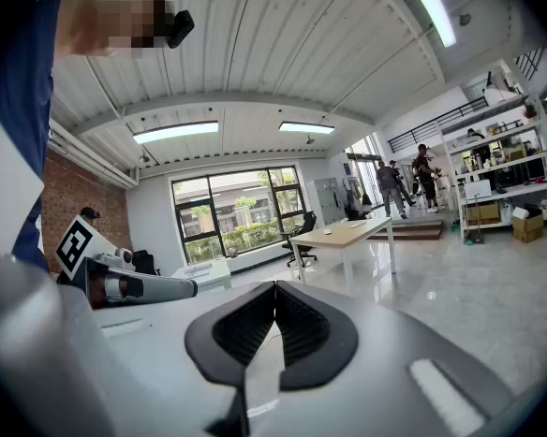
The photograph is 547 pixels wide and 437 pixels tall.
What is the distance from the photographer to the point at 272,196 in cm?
380.9

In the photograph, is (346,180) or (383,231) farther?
(346,180)

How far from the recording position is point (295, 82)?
1.406 metres

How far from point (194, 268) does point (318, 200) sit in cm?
313.4

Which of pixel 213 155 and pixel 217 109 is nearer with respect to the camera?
pixel 217 109

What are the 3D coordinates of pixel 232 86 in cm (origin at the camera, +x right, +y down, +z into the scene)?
(-52.2, -162.5, 129.4)

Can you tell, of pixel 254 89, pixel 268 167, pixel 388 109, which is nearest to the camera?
pixel 254 89

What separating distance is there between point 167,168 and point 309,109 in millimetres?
3063

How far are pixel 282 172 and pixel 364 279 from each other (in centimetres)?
337.5

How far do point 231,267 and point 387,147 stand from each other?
6.154 meters

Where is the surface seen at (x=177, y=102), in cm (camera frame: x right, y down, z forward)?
(-112.1, -131.3, 113.0)

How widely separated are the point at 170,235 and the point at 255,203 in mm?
2120

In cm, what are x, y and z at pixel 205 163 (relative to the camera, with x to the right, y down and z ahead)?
(-154.8, -123.7, 287.7)

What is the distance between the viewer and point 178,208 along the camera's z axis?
116.12 inches

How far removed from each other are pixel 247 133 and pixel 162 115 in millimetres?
1512

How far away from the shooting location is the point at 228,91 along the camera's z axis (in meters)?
1.343

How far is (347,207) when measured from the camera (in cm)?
413.6

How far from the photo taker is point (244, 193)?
355.8cm

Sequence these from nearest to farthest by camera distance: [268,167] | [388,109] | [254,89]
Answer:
[254,89] < [388,109] < [268,167]

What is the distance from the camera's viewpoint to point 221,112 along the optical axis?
1.702m

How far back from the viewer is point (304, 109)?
1802 mm

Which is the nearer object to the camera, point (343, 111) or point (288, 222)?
point (343, 111)

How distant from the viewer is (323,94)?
1.670 metres
